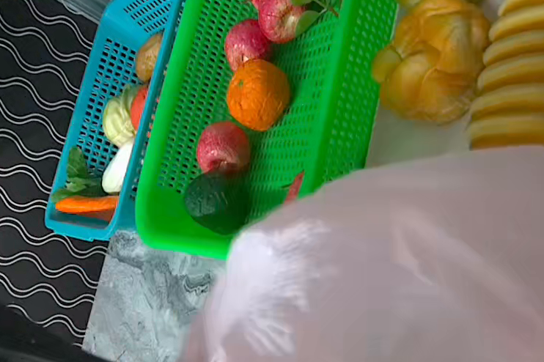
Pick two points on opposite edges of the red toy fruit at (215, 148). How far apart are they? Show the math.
Actual span ≈ 5.8 cm
Edge pixels: (196, 148), (250, 148)
Span in the image = 250 - 196 = 54 px
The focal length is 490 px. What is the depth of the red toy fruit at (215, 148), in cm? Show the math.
Distance from the camera = focal length * actual span / span in the image = 490 * 5.8 / 54 = 52.6 cm
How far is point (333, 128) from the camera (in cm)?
36.1
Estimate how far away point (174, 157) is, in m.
0.559
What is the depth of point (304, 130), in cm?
49.8
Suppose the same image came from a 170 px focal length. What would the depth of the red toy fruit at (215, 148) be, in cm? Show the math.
Distance from the camera = focal length * actual span / span in the image = 170 * 5.8 / 54 = 18.3 cm
